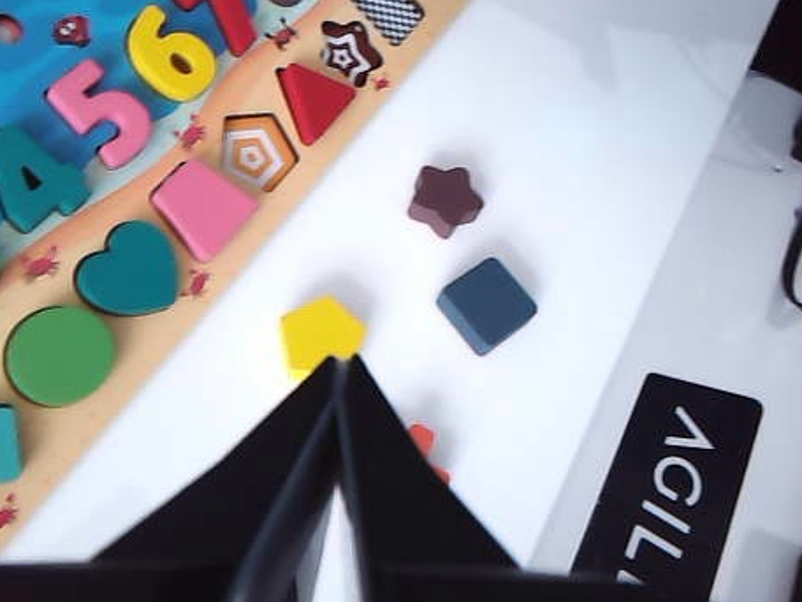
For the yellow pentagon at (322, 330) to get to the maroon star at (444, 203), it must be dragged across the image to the right.
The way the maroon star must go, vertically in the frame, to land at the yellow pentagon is down.
